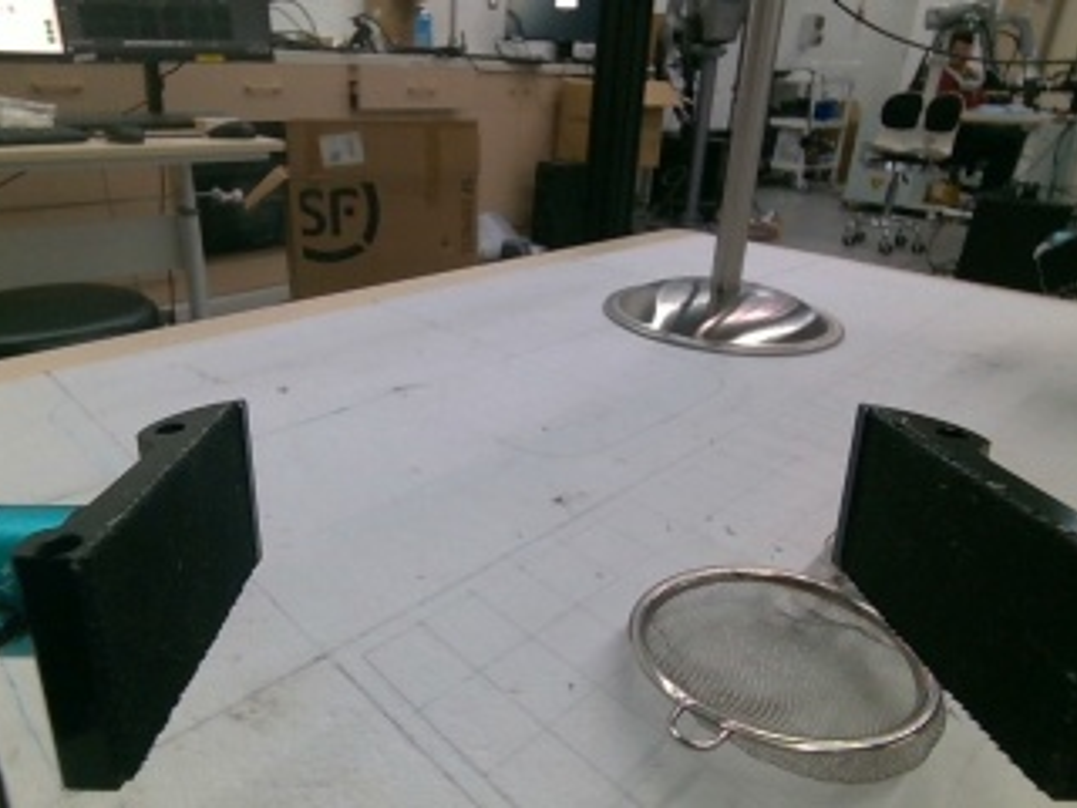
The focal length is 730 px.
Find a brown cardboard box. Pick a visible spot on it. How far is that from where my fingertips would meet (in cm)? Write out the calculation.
Where the fingertips would meet: pixel (541, 444), depth ≈ 11.2 cm
Brown cardboard box: pixel (388, 196), depth ≈ 191.9 cm
Forward = object depth − fingertip depth = 191.9 − 11.2 = 180.7 cm
Right of the fingertips ≈ -22.8 cm
Down from the fingertips ≈ -54.3 cm
Distance = √(forward² + right² + down²) = √(180.7² + (-22.8)² + (-54.3)²) = 190.1 cm
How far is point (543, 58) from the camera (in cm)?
337.7
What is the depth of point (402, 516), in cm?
25.0
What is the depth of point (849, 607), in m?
0.211
